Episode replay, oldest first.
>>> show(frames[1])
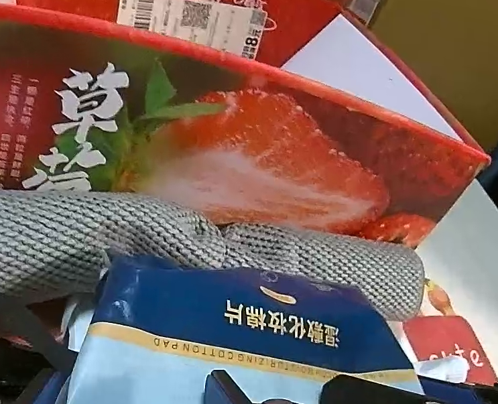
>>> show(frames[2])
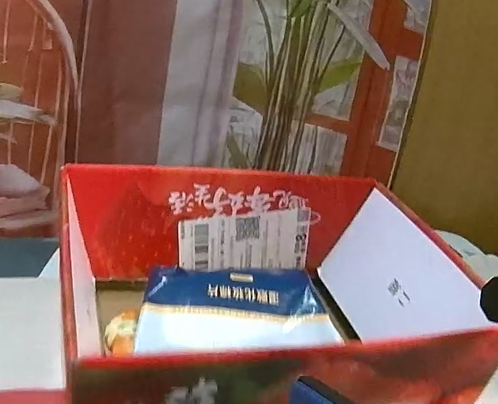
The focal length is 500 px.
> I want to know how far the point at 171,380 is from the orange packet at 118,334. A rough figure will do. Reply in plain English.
It's about 149 millimetres.
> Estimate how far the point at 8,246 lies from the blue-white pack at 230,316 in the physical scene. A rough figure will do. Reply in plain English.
roughly 282 millimetres
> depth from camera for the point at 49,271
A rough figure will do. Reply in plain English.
Roughly 471 millimetres.
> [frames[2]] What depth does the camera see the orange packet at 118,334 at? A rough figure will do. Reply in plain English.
Roughly 362 millimetres.
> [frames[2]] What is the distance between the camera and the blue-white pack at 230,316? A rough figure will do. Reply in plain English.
I'd estimate 368 millimetres.
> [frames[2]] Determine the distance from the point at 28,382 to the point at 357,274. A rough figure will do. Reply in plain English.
Somewhere around 313 millimetres.
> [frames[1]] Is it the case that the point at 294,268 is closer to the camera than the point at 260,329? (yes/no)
no
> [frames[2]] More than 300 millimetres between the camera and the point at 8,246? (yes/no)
yes
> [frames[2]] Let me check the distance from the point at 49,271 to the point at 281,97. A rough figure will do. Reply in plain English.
approx 402 millimetres
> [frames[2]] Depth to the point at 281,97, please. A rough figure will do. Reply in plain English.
Depth: 702 millimetres.
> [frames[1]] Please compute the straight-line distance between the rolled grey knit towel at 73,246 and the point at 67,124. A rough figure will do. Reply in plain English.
About 52 millimetres apart.
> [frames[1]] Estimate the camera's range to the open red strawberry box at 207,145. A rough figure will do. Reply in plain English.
Somewhere near 231 millimetres.
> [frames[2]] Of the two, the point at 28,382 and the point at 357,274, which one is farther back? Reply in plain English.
The point at 357,274 is further.
